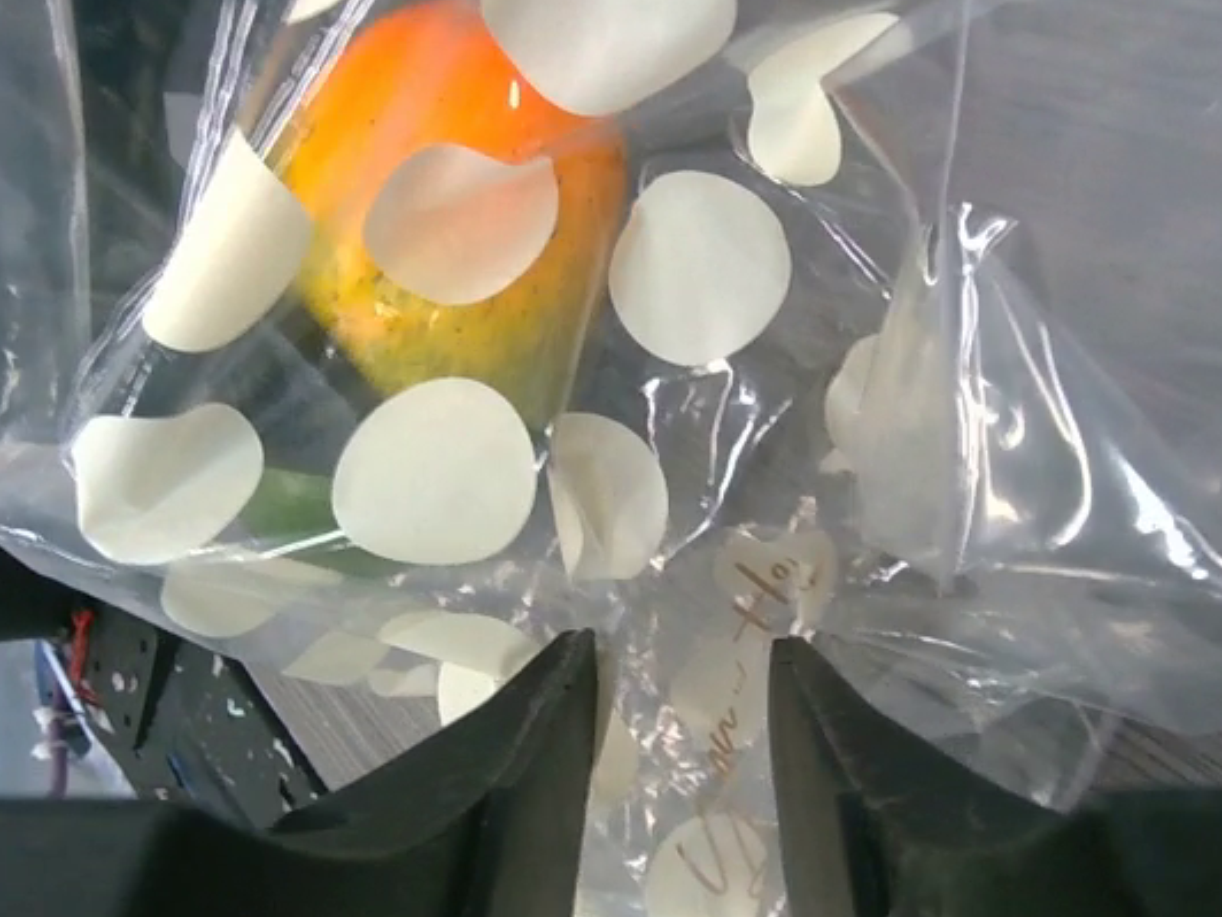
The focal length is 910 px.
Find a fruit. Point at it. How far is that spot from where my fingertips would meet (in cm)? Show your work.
Where the fingertips would meet: pixel (679, 652), depth ≈ 14.9 cm
Fruit: pixel (421, 79), depth ≈ 13.2 cm
Forward = object depth - fingertip depth = 13.2 - 14.9 = -1.7 cm
Right of the fingertips ≈ -3.8 cm
Down from the fingertips ≈ -8.6 cm
Total distance = sqrt(forward^2 + right^2 + down^2) = sqrt((-1.7)^2 + (-3.8)^2 + (-8.6)^2) = 9.6 cm
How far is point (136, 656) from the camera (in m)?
0.386
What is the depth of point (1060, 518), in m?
0.151
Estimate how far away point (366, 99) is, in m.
0.132
